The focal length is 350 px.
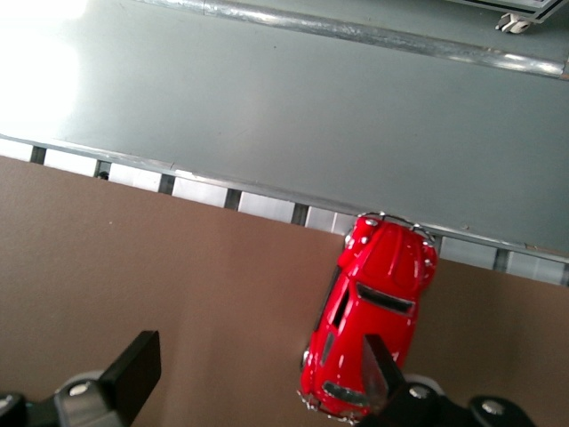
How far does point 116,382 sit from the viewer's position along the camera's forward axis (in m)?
0.112

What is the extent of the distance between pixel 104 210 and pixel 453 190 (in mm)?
954

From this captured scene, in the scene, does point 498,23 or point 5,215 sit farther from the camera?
point 498,23

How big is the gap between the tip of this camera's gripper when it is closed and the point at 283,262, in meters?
0.048

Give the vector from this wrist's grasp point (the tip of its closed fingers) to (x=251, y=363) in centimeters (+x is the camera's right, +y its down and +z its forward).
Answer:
(-1.0, 2.6, 3.5)

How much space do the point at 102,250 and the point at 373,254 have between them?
154 millimetres

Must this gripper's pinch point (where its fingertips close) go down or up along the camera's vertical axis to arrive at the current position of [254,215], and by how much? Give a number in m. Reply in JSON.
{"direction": "up", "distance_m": 0.060}

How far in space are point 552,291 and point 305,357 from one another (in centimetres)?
14.7

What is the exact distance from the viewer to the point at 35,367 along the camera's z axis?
200 millimetres

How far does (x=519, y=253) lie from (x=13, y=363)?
0.304 m

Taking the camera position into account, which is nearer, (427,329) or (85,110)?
(427,329)

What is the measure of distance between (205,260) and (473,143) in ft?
3.199

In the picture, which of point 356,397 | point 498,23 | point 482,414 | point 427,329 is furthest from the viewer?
point 498,23

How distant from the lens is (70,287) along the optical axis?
200mm

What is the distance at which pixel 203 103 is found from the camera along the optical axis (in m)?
0.976

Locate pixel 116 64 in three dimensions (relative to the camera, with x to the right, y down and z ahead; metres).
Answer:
(-0.493, -0.436, 0.984)

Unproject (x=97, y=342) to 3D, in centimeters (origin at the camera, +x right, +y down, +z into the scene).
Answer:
(-11.1, 7.4, 20.0)

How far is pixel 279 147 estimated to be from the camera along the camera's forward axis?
38.27 inches

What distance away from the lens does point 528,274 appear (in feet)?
0.652

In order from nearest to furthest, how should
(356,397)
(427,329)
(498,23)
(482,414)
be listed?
(482,414), (356,397), (427,329), (498,23)

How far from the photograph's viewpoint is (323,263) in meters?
0.198

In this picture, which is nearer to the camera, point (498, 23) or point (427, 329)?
point (427, 329)

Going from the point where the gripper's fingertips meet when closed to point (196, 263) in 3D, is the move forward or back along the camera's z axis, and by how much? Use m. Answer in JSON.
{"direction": "forward", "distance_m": 0.035}

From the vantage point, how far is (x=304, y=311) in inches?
7.80

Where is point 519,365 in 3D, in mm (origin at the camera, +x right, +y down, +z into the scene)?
(134, 86, 196)

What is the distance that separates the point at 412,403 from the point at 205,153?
945 mm

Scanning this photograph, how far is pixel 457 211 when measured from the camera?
3.144ft
